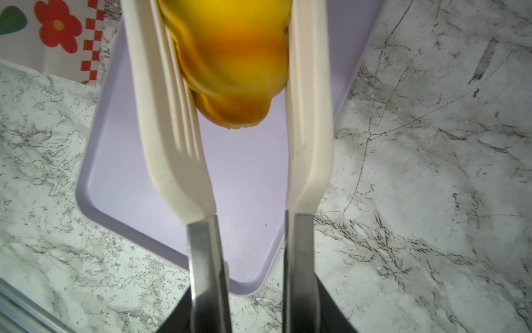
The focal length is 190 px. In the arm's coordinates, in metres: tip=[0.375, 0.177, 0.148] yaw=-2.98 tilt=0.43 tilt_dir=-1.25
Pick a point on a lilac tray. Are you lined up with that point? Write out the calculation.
Lilac tray: pixel (246, 155)
Where the gripper would land: (268, 202)
Offset right in the picture: about -0.027 m
Offset up in the picture: about 0.053 m
Picture right, in the arm's axes = (cos(yaw), sin(yaw)) = (cos(-2.98), sin(-2.98)) = (-0.987, -0.161)
Picture up, in the arm's axes = (-sin(yaw), cos(yaw)) = (0.161, -0.987)
Move = offset right * picture right + offset up * picture up = -0.027 * (-0.987, -0.161) + 0.053 * (0.161, -0.987) = (0.035, -0.048) m
New position = tip + move = (0.375, 0.177) + (0.035, -0.048) = (0.410, 0.129) m
Distance to move = sqrt(0.035^2 + (-0.048)^2) = 0.059 m
Lined up (within 0.02 m)? 0.059 >= 0.02, so no
